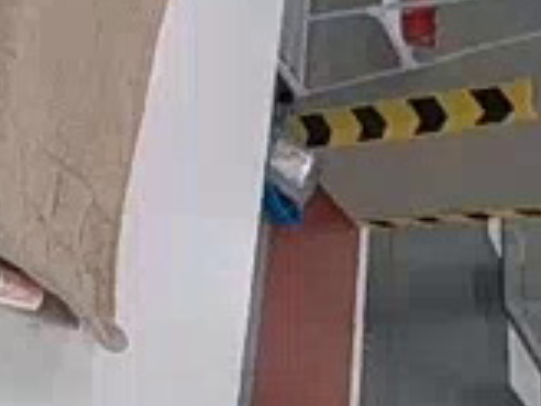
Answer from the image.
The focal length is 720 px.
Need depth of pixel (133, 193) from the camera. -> approx. 38.3 centimetres
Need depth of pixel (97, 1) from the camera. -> approx. 35.5 centimetres
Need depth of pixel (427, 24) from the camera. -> approx. 223.2 centimetres
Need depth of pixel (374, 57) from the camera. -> approx. 247.5 centimetres
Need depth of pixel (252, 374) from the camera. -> approx. 223.1 centimetres
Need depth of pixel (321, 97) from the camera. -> approx. 249.6 centimetres
